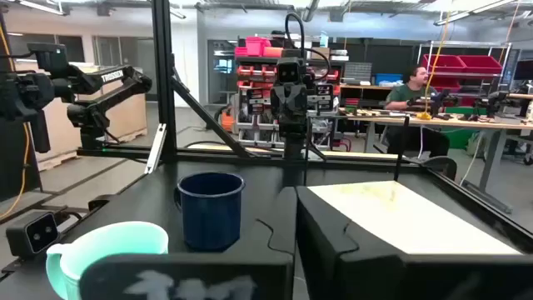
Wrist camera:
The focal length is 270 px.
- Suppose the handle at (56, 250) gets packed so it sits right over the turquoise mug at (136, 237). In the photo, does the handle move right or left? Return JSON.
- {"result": "right"}
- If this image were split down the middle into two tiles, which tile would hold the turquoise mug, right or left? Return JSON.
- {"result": "left"}
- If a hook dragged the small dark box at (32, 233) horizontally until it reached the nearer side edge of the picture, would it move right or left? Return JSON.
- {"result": "left"}
